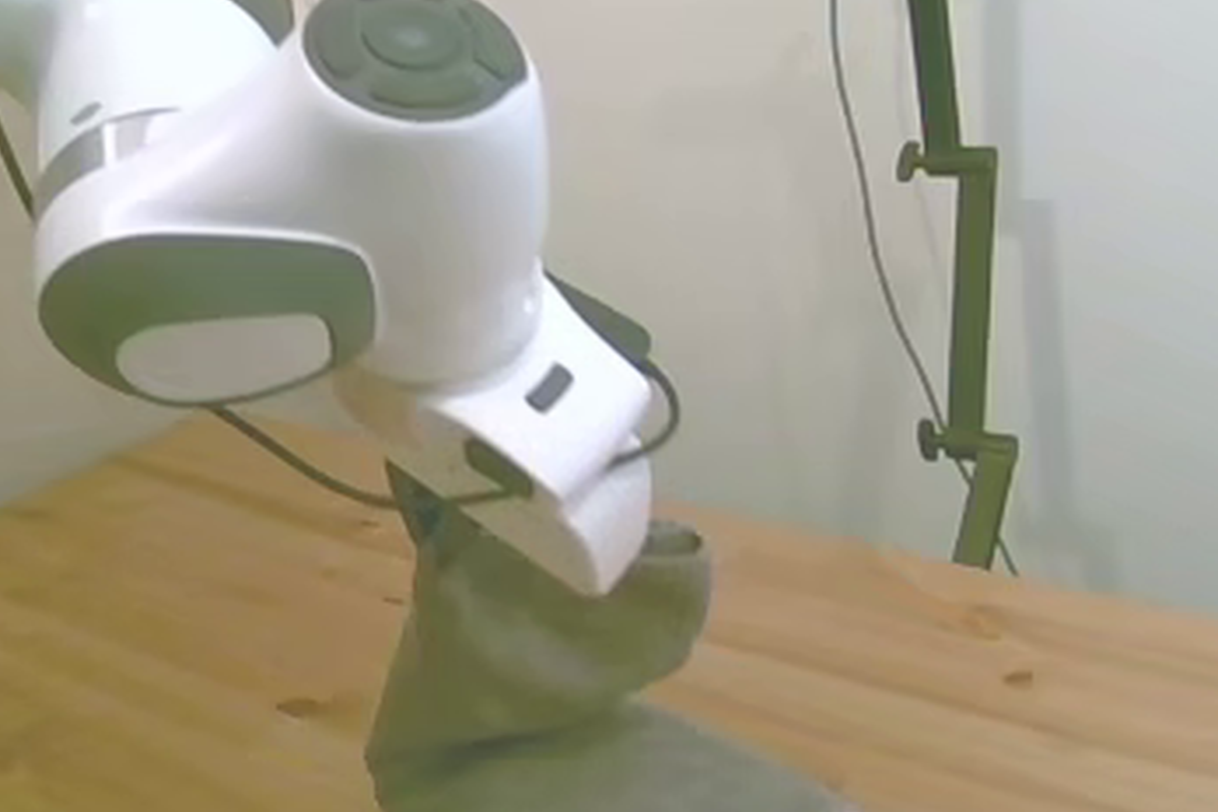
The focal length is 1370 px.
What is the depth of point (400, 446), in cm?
60.3
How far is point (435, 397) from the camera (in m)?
0.507
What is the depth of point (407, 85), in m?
0.411
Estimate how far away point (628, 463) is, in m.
0.535
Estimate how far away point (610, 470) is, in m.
0.530
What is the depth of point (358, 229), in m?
0.434
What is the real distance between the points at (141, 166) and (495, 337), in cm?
14.3
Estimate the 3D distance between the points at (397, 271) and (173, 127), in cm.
8.6
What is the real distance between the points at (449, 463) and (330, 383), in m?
0.067
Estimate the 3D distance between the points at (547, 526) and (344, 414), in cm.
11.3
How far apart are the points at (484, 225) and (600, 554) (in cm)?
16.8
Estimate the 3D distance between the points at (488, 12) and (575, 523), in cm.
20.3
